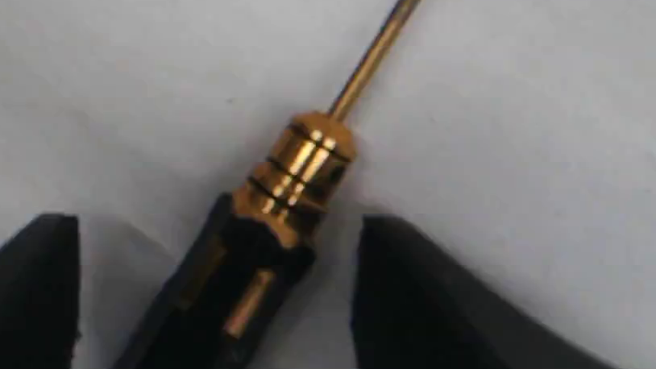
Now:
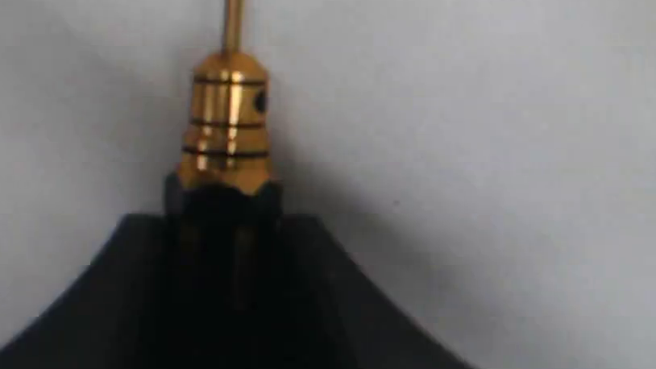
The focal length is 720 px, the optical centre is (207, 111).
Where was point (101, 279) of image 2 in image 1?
on the gripper
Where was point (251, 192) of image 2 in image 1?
moved
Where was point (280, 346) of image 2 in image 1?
on the gripper
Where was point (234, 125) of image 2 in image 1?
moved
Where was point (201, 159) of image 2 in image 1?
moved
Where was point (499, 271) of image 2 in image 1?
out of view
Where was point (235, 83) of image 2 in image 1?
moved
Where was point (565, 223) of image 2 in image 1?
out of view
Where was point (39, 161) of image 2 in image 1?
out of view
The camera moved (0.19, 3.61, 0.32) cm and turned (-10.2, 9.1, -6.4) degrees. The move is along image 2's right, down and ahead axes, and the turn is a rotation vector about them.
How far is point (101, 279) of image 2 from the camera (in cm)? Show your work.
In image 1: it moves with the camera, so can't triangulate
Depth by eye ≈ 9.2 cm
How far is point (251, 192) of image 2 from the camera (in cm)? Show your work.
In image 1: it moved, so can't triangulate
Depth by eye ≈ 11.2 cm
